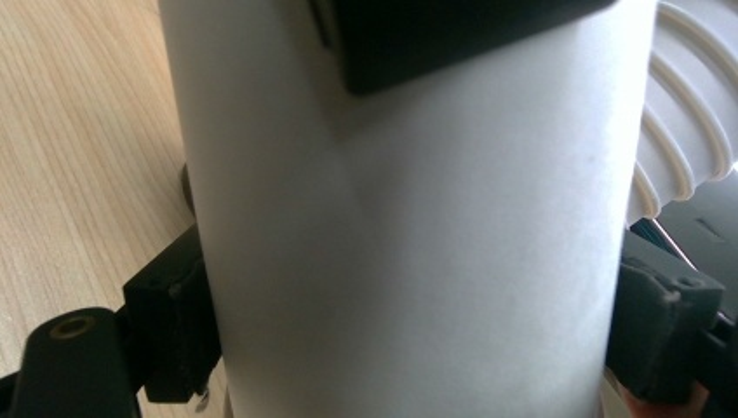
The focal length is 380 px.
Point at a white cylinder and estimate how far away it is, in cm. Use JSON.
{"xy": [411, 208], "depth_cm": 4.7}
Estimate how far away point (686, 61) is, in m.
0.142
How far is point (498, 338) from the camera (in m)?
0.054
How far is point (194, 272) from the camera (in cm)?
6.8
